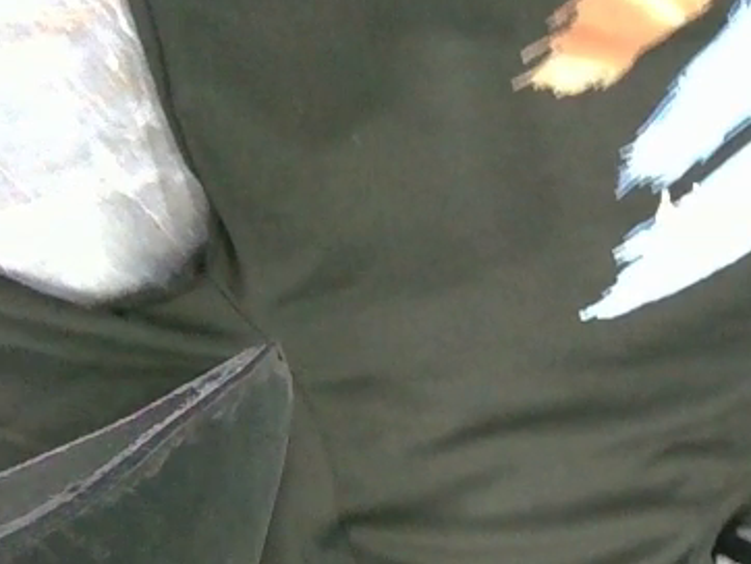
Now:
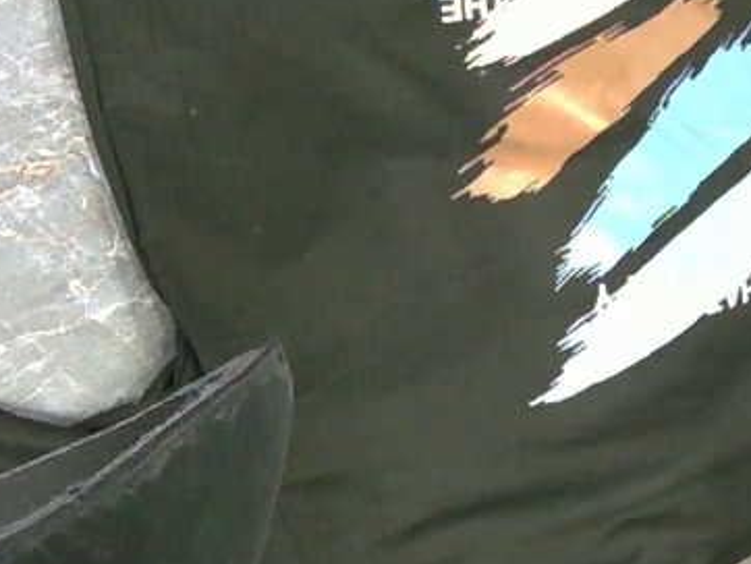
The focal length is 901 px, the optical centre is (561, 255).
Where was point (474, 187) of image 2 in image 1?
[538, 78]
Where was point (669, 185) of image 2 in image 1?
[742, 91]
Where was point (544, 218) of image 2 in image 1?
[610, 118]
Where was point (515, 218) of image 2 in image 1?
[579, 116]
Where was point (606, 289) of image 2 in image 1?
[669, 196]
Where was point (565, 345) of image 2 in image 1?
[622, 256]
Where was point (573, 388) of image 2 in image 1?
[627, 304]
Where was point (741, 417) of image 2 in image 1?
out of view
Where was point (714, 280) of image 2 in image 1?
out of view
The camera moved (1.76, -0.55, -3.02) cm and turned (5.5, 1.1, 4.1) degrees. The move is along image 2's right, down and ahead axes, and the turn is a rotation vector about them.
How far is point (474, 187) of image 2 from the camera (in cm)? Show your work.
Same point in image 1: (538, 78)
Lens distortion: small
Corrected for the turn = (538, 78) rotated by (-5.5, -1.1, -4.1) degrees = (512, 169)
Parallax in x = 512 − 474 = 38 px
Pixels from centre = 512 − 561 = -49 px
Depth = (focal length × move right − pixels from centre × move ahead) / parallax = (901 × 1.76 − (-49) × (-3.02)) / 38 = (1585.76 − 147.98) / 38 = 1437.78 / 38 = 37.8 cm
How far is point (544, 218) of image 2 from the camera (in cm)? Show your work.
Same point in image 1: (610, 118)
Lens distortion: small
Corrected for the turn = (610, 118) rotated by (-5.5, -1.1, -4.1) degrees = (586, 203)
Parallax in x = 586 − 544 = 42 px
Pixels from centre = 586 − 561 = 25 px
Depth = (focal length × move right − pixels from centre × move ahead) / parallax = (901 × 1.76 − 25 × (-3.02)) / 42 = (1585.76 − (-75.5)) / 42 = 1661.26 / 42 = 39.6 cm
